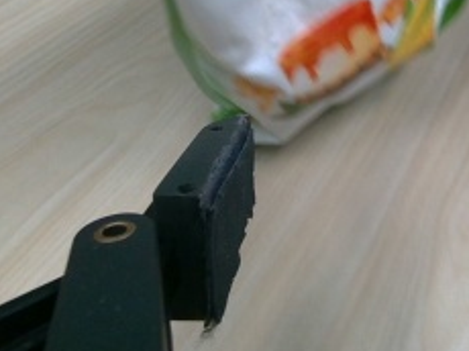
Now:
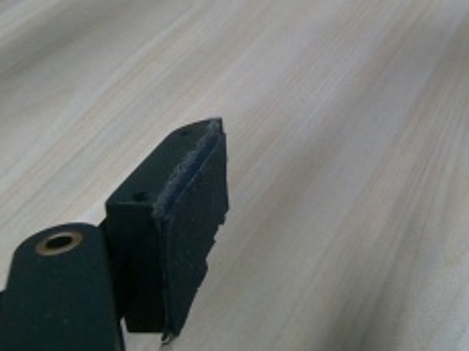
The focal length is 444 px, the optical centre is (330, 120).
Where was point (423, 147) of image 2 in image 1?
[362, 335]
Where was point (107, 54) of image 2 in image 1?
[8, 205]
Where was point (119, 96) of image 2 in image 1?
[16, 268]
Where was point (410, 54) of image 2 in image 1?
[355, 202]
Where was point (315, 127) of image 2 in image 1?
[241, 309]
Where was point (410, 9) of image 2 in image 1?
[358, 140]
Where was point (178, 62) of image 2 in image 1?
[91, 217]
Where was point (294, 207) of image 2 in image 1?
out of view
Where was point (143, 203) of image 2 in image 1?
on the gripper
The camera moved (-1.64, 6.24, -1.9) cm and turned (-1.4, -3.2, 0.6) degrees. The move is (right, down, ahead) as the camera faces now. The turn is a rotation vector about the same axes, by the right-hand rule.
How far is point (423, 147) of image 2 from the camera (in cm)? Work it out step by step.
In image 1: (362, 335)
Lens distortion: small
Corrected for the turn = (362, 335) rotated by (1.4, 3.2, -0.6) degrees = (389, 322)
Disparity in y = 322 - 147 = 175 px
Pixels from centre = 322 - 120 = 202 px
Depth = (focal length * move down - pixels from centre * move ahead) / disparity = (444 * 6.24 - 202 * (-1.9)) / 175 = (2770.56 - (-383.8)) / 175 = 3154.36 / 175 = 18.0 cm
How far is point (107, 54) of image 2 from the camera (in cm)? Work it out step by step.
In image 1: (8, 205)
Lens distortion: small
Corrected for the turn = (8, 205) rotated by (1.4, 3.2, -0.6) degrees = (46, 194)
Disparity in y = 194 - 54 = 140 px
Pixels from centre = 194 - 120 = 74 px
Depth = (focal length * move down - pixels from centre * move ahead) / disparity = (444 * 6.24 - 74 * (-1.9)) / 140 = (2770.56 - (-140.6)) / 140 = 2911.16 / 140 = 20.8 cm
